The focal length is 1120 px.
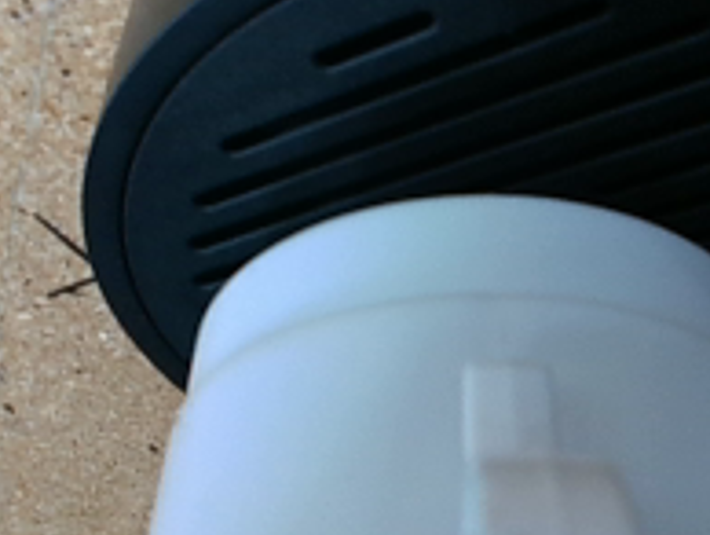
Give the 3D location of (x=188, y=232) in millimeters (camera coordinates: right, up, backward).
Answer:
(-21, 4, -143)

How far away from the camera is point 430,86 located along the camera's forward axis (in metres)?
0.122

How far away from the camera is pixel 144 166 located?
134 mm

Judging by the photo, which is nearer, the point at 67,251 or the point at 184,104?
the point at 184,104

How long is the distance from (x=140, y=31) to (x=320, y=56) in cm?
2.1

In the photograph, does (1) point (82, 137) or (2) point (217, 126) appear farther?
(1) point (82, 137)

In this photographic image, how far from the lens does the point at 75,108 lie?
170 mm

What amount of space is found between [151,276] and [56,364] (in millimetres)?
83

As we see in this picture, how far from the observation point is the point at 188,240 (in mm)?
144

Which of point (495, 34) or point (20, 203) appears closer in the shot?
point (495, 34)

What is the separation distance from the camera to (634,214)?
0.445ft

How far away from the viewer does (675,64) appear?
11.7 cm

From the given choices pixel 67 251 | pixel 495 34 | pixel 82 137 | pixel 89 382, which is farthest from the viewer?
pixel 89 382

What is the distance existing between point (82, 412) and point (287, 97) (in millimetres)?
134

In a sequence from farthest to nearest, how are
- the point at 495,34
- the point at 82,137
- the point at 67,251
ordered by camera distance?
the point at 67,251
the point at 82,137
the point at 495,34

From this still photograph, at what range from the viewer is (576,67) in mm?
119

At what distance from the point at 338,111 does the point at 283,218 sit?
0.78 inches

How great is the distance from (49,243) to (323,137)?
0.083m

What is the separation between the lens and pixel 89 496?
0.268 m

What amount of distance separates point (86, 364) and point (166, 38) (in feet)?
0.388

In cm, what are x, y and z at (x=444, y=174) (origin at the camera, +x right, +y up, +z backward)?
(1.1, 1.1, -13.2)

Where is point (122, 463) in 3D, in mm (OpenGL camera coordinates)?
(-52, -44, -255)

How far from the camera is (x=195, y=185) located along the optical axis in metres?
0.137
